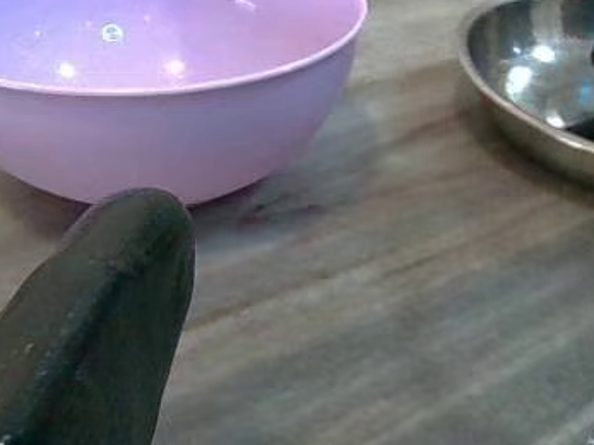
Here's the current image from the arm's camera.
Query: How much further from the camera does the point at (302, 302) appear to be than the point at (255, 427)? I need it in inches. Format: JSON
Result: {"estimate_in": 1.3}
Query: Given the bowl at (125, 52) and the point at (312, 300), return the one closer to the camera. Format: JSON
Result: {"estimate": "point at (312, 300)"}
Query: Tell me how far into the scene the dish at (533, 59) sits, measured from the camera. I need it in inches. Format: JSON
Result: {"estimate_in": 11.7}
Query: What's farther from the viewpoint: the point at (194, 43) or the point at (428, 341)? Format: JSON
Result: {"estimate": "point at (194, 43)"}
